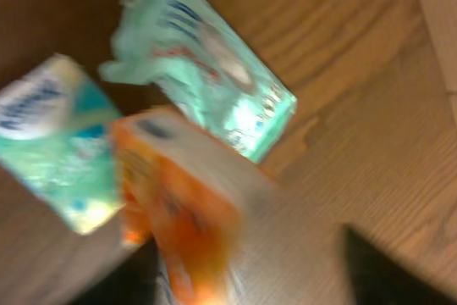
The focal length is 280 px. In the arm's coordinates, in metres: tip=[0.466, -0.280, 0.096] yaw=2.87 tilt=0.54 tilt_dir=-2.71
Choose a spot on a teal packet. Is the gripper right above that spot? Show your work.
Teal packet: pixel (178, 50)
Going straight down, the gripper lands at: (184, 191)
Error right in the image ≈ -0.009 m
Error up in the image ≈ 0.082 m
Image right, in the arm's axes = (cos(yaw), sin(yaw)) = (cos(2.87), sin(2.87)) = (-0.963, 0.268)
Image up, in the arm's axes = (-sin(yaw), cos(yaw)) = (-0.268, -0.963)
Move = error right × image right + error up × image up = -0.009 × (-0.963, 0.268) + 0.082 × (-0.268, -0.963) = (-0.013, -0.081) m
Goal = tip + move = (0.466, -0.280) + (-0.013, -0.081) = (0.453, -0.361) m
Distance to move = √((-0.013)² + (-0.081)²) = 0.082 m
Lined up (within 0.02 m)? 0.082 ≥ 0.02, so no
